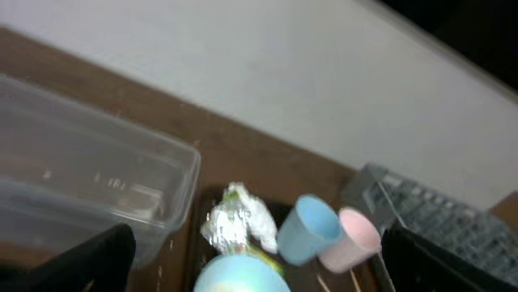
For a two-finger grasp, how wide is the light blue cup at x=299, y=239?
Roughly 6.9 centimeters
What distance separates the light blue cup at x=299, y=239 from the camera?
Roughly 36.3 centimeters
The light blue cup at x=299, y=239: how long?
Roughly 9.8 centimeters
